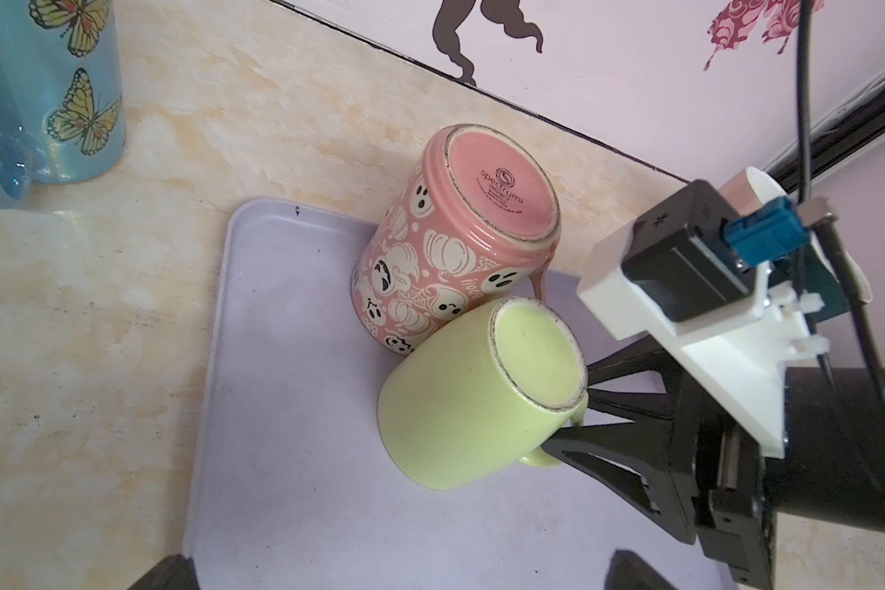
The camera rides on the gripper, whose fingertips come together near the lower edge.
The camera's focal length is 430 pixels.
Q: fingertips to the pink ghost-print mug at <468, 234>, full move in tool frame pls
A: 3.5cm right, then 3.7cm up, then 14.0cm forward
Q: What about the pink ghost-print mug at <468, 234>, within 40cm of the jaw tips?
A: yes
